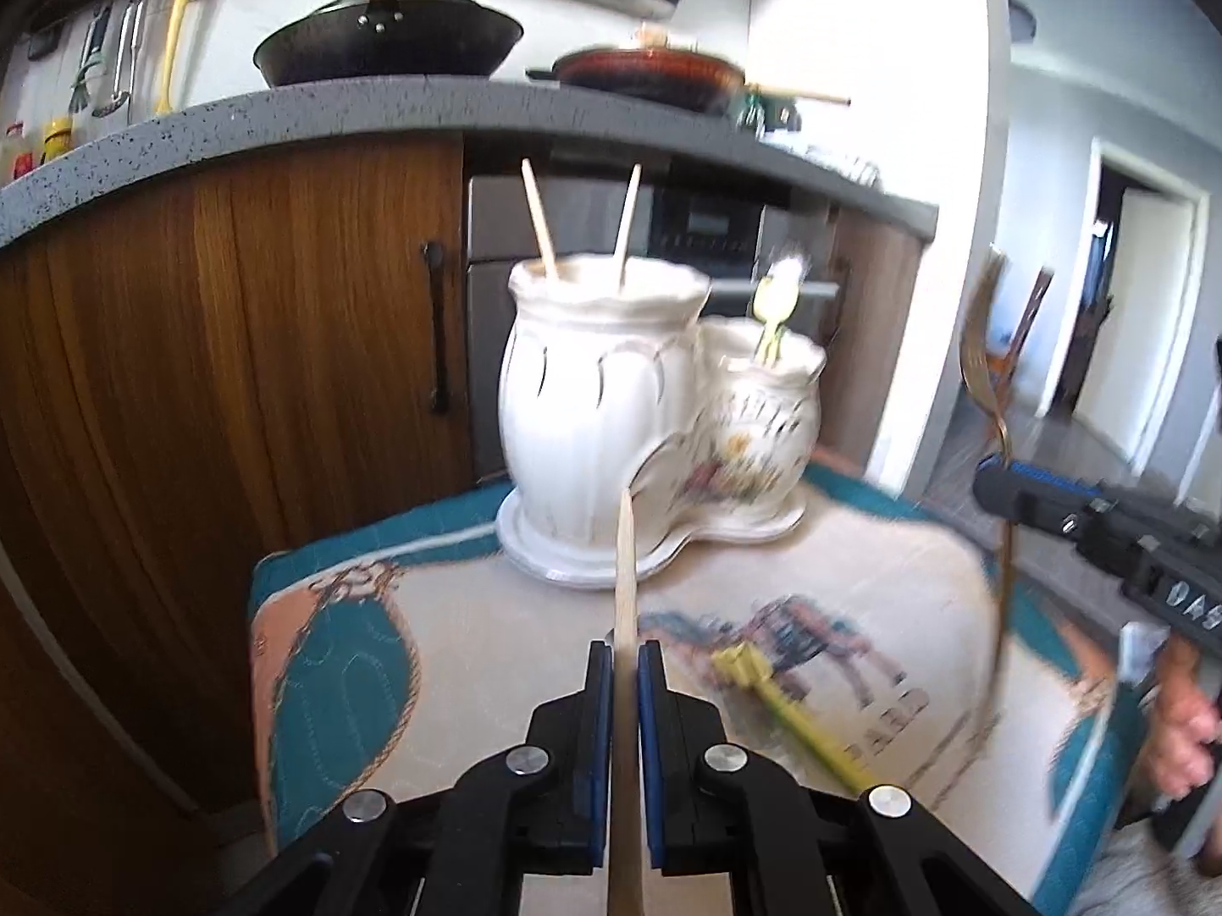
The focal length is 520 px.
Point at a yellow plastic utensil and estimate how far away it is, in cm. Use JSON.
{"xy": [742, 664], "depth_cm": 23.1}
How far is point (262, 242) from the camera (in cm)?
26.0
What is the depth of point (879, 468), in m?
1.209
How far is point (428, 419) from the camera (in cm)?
43.2
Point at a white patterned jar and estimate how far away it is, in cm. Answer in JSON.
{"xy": [600, 366], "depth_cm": 19.0}
